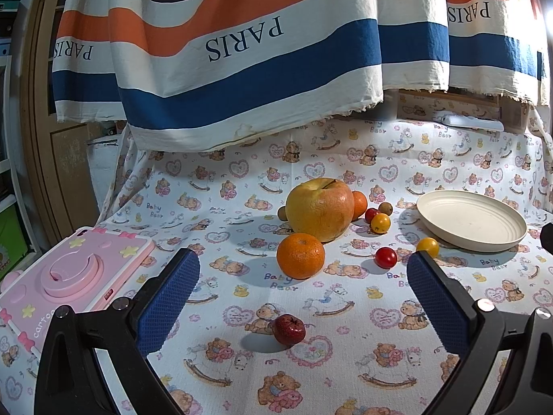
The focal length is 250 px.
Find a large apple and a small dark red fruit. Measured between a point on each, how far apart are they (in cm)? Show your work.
Large apple: pixel (319, 207), depth ≈ 27.9 cm
Small dark red fruit: pixel (287, 329), depth ≈ 15.7 cm
Gap in the image plane ≈ 8.3 cm
Depth gap = 27.9 − 15.7 = 12.2 cm
Distance = √(gap in the image plane² + depth gap²) = √(8.3² + 12.2²) = 14.8 cm
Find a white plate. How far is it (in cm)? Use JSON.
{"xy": [473, 222], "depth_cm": 32.0}
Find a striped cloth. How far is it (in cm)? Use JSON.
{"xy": [209, 29], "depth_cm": 29.7}
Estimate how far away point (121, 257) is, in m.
0.247
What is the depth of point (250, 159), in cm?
41.8
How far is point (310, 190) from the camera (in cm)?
29.9
